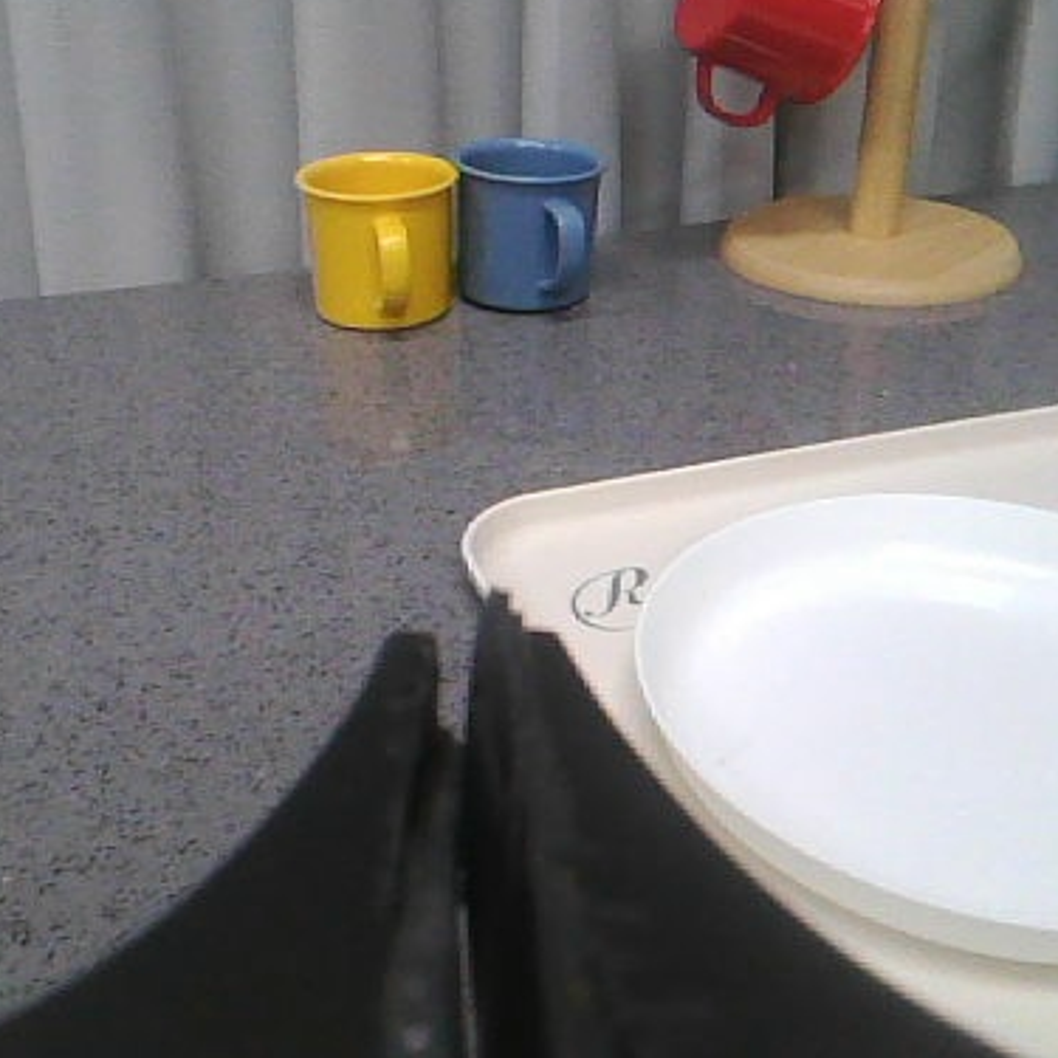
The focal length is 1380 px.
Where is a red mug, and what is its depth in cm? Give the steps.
Location: (774, 4)
Edges: (677, 0), (859, 54)
Size in the image = √((859 - 677)² + (54 - 0)²) = 190 px
Real size ≈ 8.9 cm
Distance from the camera = focal length · real size / size in the image = 1380 · 8.9 / 190 = 64.6 cm
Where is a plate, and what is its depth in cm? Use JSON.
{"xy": [1019, 732], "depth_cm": 36.9}
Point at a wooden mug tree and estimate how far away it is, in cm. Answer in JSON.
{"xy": [881, 249], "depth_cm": 70.5}
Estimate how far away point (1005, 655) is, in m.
0.399
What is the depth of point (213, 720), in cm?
38.3
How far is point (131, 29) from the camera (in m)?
0.654
